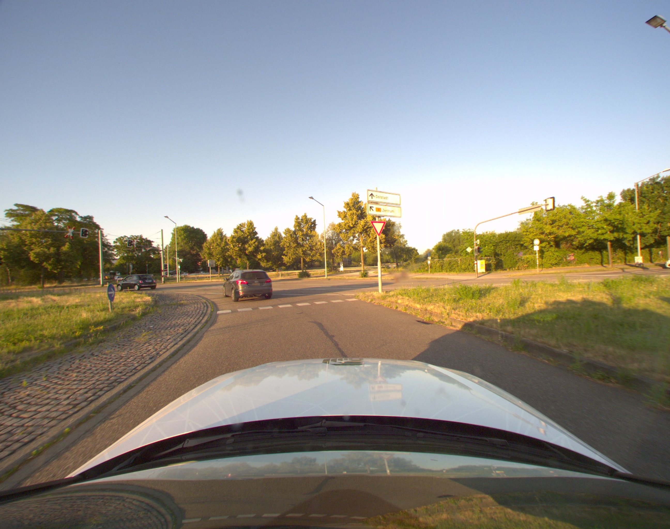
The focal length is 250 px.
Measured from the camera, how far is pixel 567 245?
106 feet

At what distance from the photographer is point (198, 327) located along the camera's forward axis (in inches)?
254

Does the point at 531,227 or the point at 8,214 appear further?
the point at 8,214

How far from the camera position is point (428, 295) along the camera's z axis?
9347 millimetres

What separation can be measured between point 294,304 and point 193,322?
395 cm

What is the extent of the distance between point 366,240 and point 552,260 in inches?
903

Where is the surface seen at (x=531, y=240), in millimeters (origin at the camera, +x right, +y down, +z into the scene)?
(23672, -2795, 30950)

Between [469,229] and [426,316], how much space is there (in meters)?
32.4

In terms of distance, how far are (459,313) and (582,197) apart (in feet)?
108

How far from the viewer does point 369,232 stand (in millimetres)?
28695

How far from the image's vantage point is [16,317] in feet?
24.8

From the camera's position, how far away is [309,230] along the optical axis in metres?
36.3

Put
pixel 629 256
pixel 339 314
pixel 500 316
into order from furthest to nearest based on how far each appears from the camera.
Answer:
pixel 629 256 > pixel 339 314 > pixel 500 316

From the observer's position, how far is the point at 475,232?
3435 cm

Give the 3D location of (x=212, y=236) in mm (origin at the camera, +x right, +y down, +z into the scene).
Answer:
(-24869, -5032, 49063)

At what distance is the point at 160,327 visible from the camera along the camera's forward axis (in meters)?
6.52

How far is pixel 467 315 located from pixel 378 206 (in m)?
7.04

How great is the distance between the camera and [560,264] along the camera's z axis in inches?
1254

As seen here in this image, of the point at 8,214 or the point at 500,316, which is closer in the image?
the point at 500,316

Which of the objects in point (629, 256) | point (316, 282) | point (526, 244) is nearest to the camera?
point (316, 282)

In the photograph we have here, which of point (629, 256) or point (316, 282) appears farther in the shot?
point (629, 256)

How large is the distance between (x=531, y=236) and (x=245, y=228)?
40.0 m

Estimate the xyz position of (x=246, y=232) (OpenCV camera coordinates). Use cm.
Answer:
(-1469, -471, 3942)
